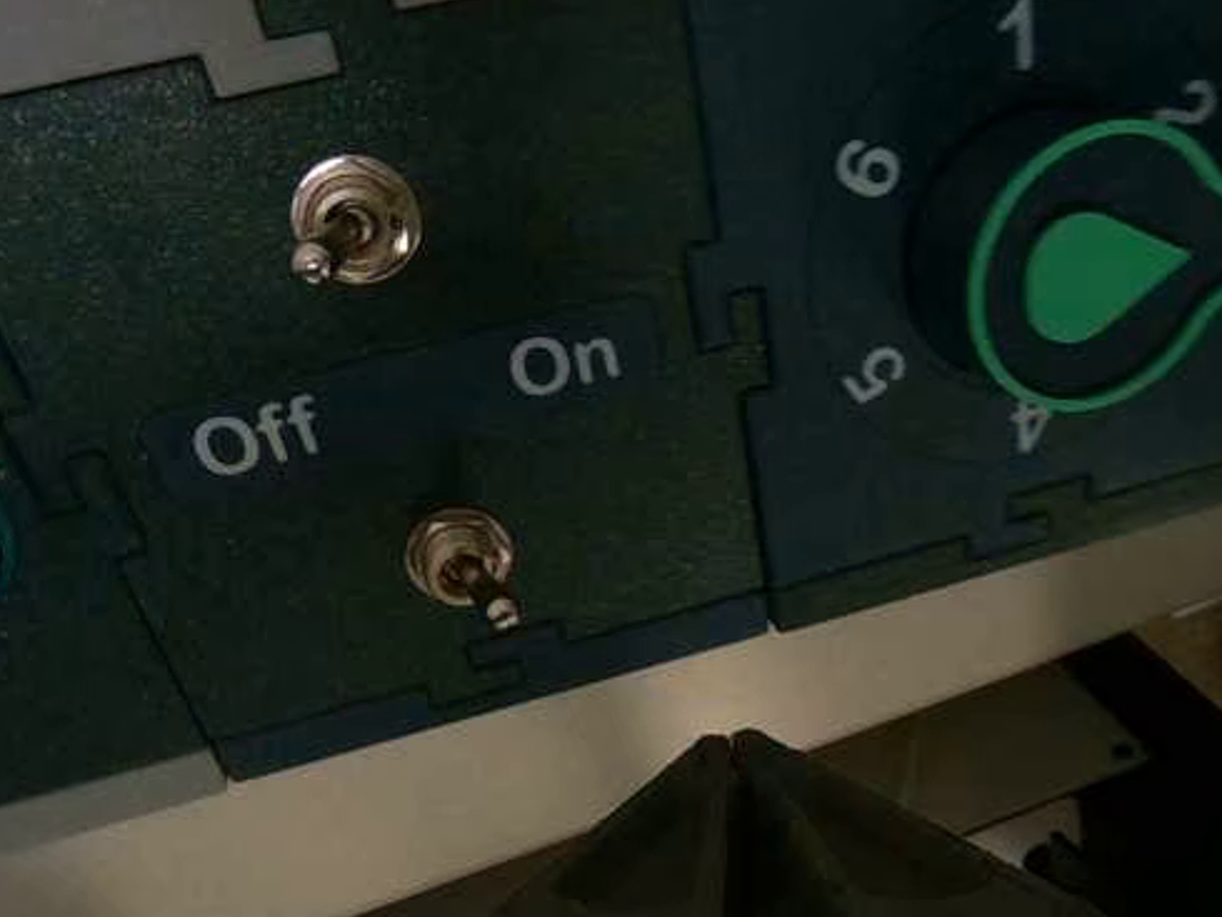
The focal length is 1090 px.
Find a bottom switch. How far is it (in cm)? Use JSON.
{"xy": [466, 568], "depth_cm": 17.1}
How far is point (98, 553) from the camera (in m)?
0.16
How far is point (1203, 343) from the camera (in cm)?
18.8
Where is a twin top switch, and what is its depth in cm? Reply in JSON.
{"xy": [351, 221], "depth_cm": 14.7}
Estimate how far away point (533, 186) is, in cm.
15.1
